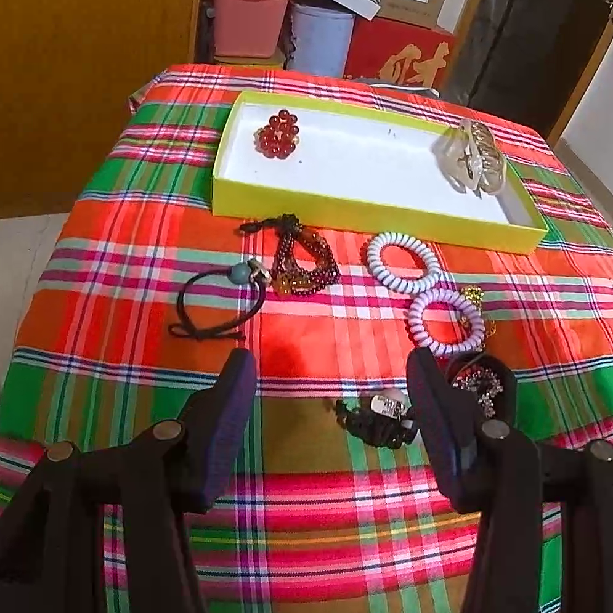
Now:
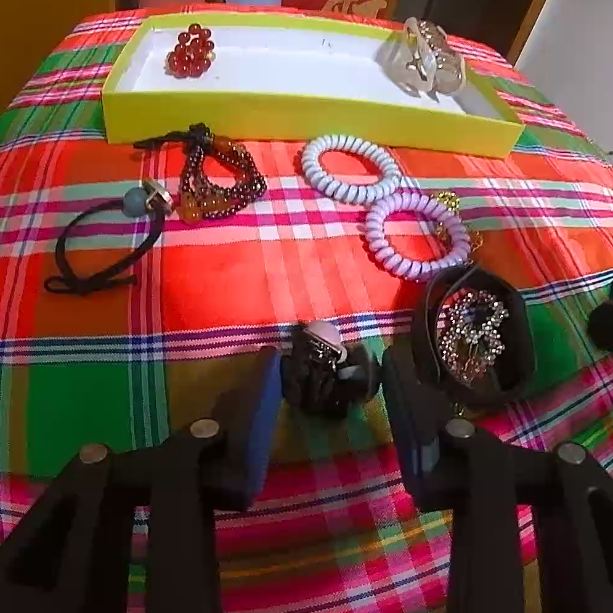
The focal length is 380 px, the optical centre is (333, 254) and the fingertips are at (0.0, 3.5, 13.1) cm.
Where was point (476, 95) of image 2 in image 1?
[513, 197]
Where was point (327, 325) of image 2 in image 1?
[377, 385]
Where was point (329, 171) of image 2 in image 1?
[387, 265]
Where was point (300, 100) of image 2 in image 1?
[369, 205]
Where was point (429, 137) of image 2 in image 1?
[467, 238]
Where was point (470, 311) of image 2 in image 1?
[476, 383]
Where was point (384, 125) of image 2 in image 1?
[433, 227]
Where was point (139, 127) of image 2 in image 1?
[241, 208]
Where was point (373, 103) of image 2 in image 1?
[425, 212]
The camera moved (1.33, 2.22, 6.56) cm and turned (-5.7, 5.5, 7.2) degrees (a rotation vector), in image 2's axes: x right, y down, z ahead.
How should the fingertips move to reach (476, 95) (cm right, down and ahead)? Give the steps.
In image 1: (513, 197)
Lens distortion: too large to triangulate
Estimated depth: about 29.0 cm
Right of the camera: about 12.3 cm
Down from the camera: about -13.7 cm
From the fingertips = (right, down, depth) - fingertips = (12.3, -13.7, 29.0) - (0.0, 3.5, 13.1) = (12.3, -17.2, 15.9) cm
Between the fingers? no
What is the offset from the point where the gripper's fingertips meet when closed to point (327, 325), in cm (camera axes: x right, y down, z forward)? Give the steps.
In image 1: (377, 385)
Lens distortion: too large to triangulate
Estimated depth: about 12.8 cm
Right of the camera = (x - centre x) * depth / focal length = (327 - 333) * 12.8 / 380 = -0.2 cm
Down from the camera = (y - centre y) * depth / focal length = (325 - 254) * 12.8 / 380 = 2.4 cm
From the fingertips = (right, down, depth) - fingertips = (-0.2, 2.4, 12.8) - (0.0, 3.5, 13.1) = (-0.2, -1.1, -0.3) cm
Between the fingers? maybe
